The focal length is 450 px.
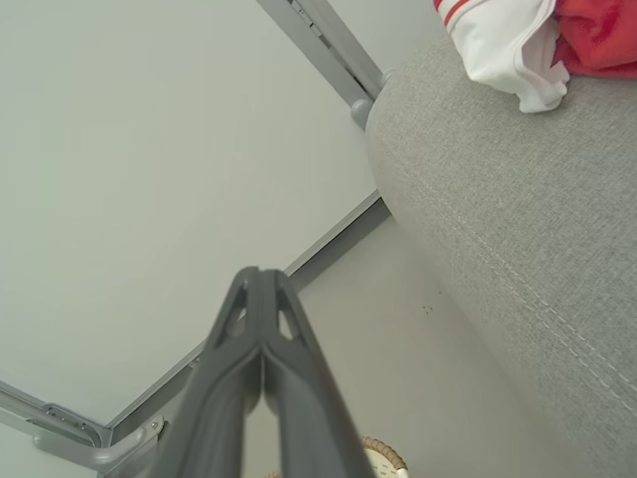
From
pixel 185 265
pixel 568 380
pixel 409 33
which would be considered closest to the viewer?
pixel 568 380

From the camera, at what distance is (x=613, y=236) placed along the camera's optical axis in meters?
0.227

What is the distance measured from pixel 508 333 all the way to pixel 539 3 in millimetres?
189

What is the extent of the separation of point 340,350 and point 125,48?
61.4 cm

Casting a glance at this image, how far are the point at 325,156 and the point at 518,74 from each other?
0.563 meters

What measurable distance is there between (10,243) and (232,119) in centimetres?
47.9

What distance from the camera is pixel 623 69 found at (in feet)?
0.828

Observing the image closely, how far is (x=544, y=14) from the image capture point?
258mm

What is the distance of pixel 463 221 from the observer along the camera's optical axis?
1.048 feet

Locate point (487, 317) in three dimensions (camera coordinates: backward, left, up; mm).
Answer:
(-302, -105, -50)

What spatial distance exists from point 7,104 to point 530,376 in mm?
779

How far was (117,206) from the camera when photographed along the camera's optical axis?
0.774 meters

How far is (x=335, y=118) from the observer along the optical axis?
2.587 feet

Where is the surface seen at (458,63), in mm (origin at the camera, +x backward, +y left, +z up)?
(-395, -115, 146)

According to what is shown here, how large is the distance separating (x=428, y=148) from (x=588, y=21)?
0.473 ft

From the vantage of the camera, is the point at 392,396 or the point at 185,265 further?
the point at 185,265

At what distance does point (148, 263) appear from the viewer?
84.5 cm

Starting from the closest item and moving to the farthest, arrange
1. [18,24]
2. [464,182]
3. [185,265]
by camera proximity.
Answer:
[464,182] < [18,24] < [185,265]

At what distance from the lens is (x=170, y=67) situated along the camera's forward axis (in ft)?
2.247

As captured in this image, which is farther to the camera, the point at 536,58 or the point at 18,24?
the point at 18,24

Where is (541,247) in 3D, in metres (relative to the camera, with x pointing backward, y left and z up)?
(-0.258, -0.118, -0.005)

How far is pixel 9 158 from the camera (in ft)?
2.248

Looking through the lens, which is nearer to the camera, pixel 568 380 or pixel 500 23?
pixel 568 380
